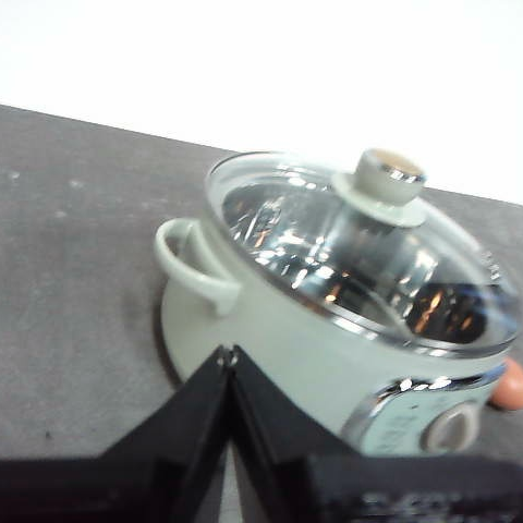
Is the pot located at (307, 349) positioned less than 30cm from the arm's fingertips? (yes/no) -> yes
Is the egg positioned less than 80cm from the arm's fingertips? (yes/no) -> yes
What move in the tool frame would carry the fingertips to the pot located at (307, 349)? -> right: 4.3cm / down: 7.0cm / forward: 13.4cm
